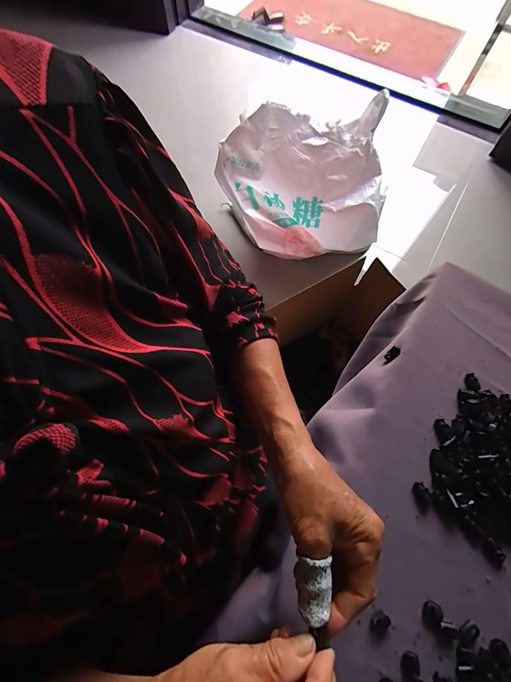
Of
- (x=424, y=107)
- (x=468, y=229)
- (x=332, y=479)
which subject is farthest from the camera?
(x=468, y=229)

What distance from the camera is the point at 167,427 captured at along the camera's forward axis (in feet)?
0.672

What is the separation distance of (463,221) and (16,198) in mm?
2016

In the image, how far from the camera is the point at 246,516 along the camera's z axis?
0.313 m

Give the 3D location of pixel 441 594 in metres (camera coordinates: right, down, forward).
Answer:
(0.172, 0.234, 0.296)

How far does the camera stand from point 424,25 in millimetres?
1765

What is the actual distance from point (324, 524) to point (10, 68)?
0.291 meters

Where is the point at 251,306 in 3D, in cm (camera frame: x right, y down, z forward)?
(-0.4, -3.6, 33.0)

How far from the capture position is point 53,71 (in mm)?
146

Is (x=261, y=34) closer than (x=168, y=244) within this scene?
No

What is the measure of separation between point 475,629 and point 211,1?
2.930 metres

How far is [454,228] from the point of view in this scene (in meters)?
1.747

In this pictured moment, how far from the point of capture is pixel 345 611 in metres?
0.217

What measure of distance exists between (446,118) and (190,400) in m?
1.809

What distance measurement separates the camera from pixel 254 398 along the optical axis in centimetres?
29.2

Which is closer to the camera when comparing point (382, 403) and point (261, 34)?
point (382, 403)

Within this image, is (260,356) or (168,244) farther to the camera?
(260,356)

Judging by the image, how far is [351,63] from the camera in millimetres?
1462

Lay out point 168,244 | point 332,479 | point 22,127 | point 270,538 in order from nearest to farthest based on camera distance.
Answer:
point 22,127 → point 168,244 → point 332,479 → point 270,538

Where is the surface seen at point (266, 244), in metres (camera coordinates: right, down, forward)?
(0.033, -0.282, 0.932)

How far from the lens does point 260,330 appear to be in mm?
318

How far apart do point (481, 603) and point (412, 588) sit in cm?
6.2

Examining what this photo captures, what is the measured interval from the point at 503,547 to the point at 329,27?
260.0 centimetres
